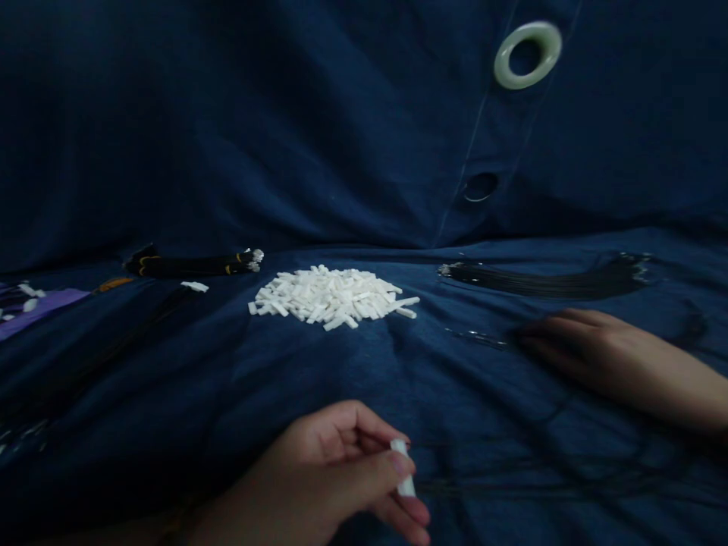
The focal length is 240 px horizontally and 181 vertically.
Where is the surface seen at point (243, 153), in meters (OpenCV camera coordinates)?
(-0.175, -0.232, 0.328)

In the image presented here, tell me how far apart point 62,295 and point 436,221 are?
64.2cm

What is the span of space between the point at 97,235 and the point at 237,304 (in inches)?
13.81

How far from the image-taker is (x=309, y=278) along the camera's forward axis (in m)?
0.363

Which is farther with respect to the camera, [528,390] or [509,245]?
[509,245]

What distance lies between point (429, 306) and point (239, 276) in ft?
1.063

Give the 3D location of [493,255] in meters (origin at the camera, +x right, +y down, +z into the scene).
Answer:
(0.215, -0.040, 0.459)

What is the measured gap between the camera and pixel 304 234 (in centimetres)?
42.2

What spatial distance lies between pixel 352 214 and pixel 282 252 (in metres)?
0.165

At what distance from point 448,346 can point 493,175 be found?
0.326 m

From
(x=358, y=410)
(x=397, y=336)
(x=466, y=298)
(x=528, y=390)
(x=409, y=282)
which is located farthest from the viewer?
(x=409, y=282)

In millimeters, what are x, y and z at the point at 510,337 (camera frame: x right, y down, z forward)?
(157, 96, 299)

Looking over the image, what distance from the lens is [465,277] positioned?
1.336 ft

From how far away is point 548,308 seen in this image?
0.351 meters

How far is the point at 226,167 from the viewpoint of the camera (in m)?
0.339

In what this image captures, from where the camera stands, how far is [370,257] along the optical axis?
45.5 centimetres

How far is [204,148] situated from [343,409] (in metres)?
0.453

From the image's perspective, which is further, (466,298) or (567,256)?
(567,256)

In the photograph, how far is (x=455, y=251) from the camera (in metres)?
0.454

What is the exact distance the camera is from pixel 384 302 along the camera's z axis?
0.333 meters

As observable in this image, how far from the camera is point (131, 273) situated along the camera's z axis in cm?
39.8

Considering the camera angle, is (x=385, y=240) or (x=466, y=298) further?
(x=385, y=240)

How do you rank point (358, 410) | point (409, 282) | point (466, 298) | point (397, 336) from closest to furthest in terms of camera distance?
1. point (358, 410)
2. point (397, 336)
3. point (466, 298)
4. point (409, 282)
